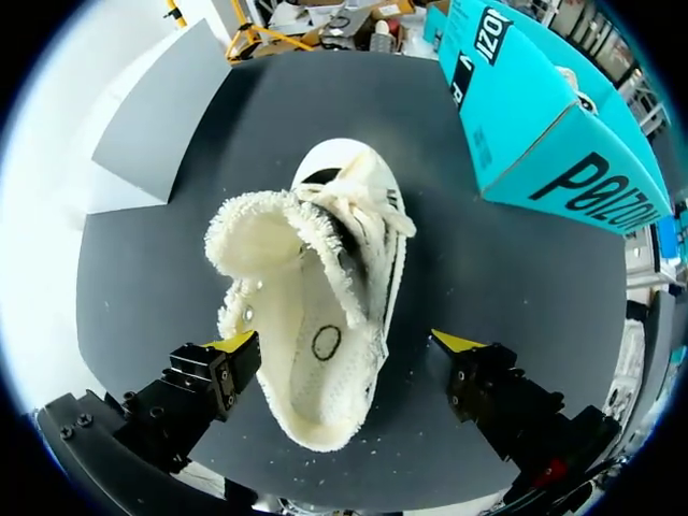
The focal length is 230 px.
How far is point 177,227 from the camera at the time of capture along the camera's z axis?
0.226m

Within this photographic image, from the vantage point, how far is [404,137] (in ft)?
0.730

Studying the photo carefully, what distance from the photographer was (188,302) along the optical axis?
0.684ft

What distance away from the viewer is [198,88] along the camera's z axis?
22.3cm

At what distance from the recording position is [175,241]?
223 millimetres

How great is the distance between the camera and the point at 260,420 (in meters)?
0.181

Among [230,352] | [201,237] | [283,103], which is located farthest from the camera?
[283,103]

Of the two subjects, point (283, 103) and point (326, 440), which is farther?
point (283, 103)

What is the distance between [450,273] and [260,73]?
40.2 cm

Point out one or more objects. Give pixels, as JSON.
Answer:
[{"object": "shoe", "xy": [321, 312]}]

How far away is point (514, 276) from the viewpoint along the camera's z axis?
18.6cm

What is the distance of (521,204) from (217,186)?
34.9cm

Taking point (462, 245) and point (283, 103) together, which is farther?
point (283, 103)

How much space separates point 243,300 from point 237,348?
2.9cm

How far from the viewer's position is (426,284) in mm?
193

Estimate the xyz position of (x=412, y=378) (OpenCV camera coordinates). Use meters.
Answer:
(0.062, 0.114, 0.179)

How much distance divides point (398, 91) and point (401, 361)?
1.036 ft

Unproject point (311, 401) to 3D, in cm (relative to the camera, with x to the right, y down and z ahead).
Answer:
(-2.5, 11.1, 14.4)
